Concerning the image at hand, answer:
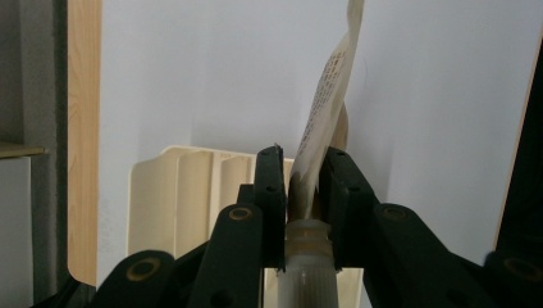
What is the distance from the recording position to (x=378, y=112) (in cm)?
29.7

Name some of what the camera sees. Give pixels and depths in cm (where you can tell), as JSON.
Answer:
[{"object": "pouch", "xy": [324, 102]}, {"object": "tray", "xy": [178, 186], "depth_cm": 31.6}]

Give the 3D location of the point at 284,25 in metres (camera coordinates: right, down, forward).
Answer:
(0.015, -0.147, 0.317)

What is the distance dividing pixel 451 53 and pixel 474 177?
0.125 meters

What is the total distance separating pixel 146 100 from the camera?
390mm

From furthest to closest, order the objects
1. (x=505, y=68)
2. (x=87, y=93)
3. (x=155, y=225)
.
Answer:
(x=87, y=93) > (x=155, y=225) > (x=505, y=68)

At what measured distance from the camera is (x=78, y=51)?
41.9cm

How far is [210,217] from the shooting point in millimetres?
371

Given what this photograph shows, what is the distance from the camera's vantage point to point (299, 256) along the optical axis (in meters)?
0.080

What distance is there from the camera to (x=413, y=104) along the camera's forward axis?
0.285m

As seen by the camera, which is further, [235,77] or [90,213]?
[90,213]

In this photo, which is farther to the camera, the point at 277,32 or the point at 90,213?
the point at 90,213

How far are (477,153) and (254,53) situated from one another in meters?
0.261

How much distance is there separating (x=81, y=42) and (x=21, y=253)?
1064 millimetres

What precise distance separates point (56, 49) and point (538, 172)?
1445mm

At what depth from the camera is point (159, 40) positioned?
37.1cm

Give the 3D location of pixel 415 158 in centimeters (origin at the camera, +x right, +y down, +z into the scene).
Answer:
(15.1, 0.4, 29.1)

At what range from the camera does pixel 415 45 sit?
279mm
